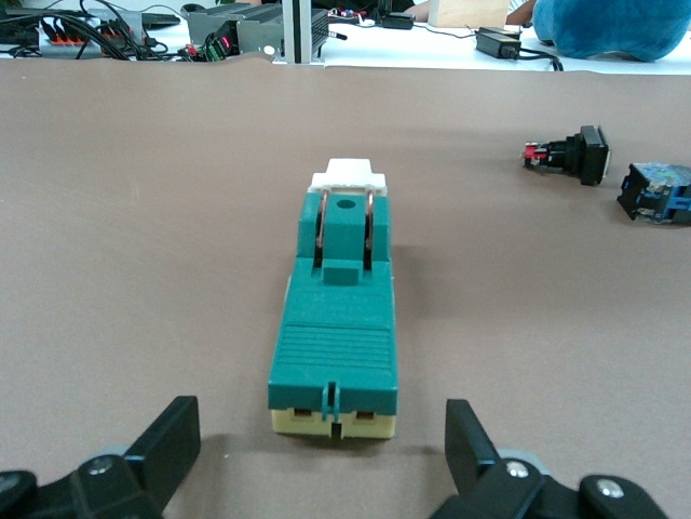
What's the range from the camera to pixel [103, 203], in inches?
The camera is 11.3 in from pixel [103, 203].
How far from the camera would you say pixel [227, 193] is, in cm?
30.4 cm, roughly.
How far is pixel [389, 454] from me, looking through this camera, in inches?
Depth: 5.8 in.
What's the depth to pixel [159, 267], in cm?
The depth is 23.1 cm.
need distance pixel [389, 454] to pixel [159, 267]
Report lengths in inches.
Close to 6.3 in.
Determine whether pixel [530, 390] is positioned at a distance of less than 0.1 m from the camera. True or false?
false
